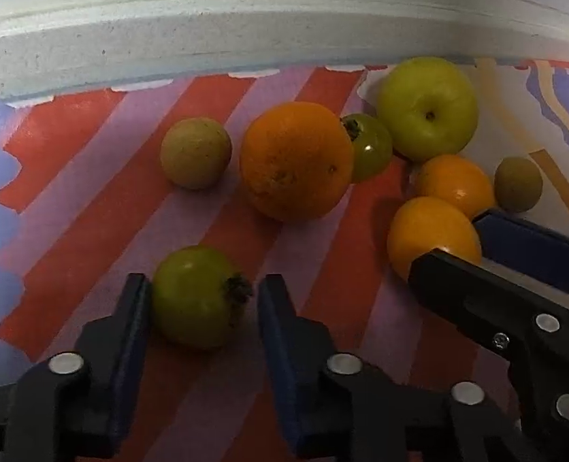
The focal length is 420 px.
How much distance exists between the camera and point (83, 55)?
0.144 meters

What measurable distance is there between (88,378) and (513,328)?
98mm

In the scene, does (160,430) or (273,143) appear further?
(273,143)

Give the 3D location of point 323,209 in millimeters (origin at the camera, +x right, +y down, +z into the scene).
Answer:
(13, -7, 141)

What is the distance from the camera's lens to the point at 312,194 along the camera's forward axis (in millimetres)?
133

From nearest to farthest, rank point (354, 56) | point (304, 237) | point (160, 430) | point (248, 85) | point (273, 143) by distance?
point (160, 430) < point (273, 143) < point (304, 237) < point (248, 85) < point (354, 56)

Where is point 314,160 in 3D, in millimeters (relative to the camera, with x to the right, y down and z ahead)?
(10, -22, 130)

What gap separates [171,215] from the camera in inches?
5.67

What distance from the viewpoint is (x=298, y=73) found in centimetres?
19.1

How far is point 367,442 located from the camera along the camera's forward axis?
0.065 m

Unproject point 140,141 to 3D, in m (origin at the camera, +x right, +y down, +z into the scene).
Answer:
(-0.056, -0.035, 0.155)

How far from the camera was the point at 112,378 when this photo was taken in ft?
0.241

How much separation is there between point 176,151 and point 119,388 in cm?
8.9

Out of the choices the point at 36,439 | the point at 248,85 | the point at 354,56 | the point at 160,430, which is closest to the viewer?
the point at 36,439

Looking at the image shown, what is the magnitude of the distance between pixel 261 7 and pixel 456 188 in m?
0.112

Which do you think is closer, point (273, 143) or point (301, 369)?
point (301, 369)

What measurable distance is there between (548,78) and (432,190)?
236 millimetres

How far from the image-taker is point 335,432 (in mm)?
74

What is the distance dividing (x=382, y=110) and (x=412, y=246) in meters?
0.068

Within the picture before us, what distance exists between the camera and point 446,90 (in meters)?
0.160

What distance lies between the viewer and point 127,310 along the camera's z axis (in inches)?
3.70

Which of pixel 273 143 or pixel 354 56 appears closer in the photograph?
pixel 273 143

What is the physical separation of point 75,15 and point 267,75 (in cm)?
9.0
